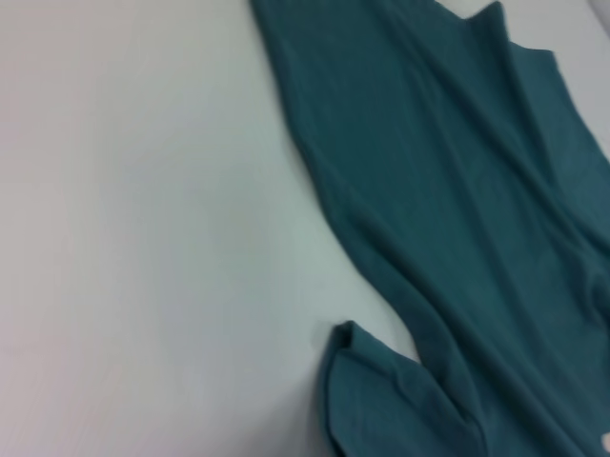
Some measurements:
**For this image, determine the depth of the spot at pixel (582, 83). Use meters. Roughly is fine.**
0.80 m

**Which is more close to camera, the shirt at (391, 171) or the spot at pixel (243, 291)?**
the spot at pixel (243, 291)

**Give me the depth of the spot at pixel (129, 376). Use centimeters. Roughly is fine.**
23 cm

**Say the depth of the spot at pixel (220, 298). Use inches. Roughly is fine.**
11 in

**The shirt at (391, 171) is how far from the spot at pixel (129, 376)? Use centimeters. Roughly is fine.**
24 cm

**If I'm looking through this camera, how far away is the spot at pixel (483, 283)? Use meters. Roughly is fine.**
0.41 m

